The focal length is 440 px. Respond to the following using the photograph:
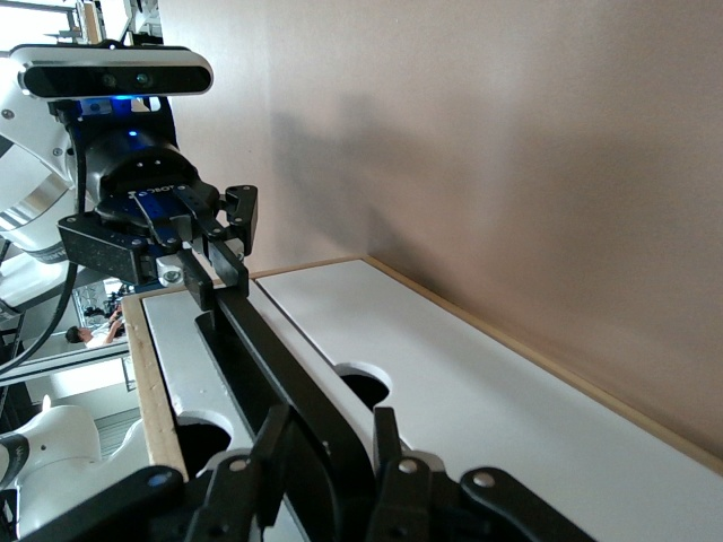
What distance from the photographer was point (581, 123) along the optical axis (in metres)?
0.202

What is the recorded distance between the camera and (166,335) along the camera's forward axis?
264 mm

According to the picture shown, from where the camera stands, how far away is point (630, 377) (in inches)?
7.99

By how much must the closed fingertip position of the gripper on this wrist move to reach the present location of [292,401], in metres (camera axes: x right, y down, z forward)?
(-0.017, -0.011, 0.002)

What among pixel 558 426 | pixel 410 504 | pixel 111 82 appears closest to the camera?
pixel 410 504

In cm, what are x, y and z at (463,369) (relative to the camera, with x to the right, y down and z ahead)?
(5.2, 5.1, 23.0)

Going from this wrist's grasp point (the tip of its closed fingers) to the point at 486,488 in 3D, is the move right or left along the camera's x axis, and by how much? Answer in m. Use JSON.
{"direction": "right", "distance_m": 0.040}

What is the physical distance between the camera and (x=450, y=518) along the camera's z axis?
4.14 inches

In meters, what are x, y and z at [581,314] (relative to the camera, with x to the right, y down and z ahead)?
(0.110, 0.021, 0.220)

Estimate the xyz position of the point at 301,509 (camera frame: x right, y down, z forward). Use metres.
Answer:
(-0.021, 0.080, 0.147)

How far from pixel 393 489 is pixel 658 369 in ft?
0.492

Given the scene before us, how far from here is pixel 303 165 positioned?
49.1 centimetres

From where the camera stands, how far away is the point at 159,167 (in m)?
0.305

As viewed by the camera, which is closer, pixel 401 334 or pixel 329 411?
pixel 329 411

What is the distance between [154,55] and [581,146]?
24.9 cm

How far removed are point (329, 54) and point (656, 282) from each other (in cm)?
33.0

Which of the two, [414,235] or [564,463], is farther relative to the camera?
[414,235]

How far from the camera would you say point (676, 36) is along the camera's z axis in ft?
0.536

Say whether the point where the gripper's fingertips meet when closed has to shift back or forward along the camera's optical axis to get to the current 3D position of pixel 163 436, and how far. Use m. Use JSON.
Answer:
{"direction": "forward", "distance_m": 0.022}

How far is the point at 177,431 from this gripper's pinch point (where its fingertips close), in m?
0.078

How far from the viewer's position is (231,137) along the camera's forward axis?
715 mm

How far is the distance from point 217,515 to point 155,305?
0.239m

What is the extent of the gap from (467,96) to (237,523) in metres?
0.249

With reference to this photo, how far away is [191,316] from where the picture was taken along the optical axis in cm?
28.7

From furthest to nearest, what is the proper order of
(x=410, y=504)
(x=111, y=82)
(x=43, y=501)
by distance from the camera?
1. (x=43, y=501)
2. (x=111, y=82)
3. (x=410, y=504)

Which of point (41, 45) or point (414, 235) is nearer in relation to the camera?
point (41, 45)

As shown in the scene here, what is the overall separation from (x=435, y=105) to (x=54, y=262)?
42.4 cm
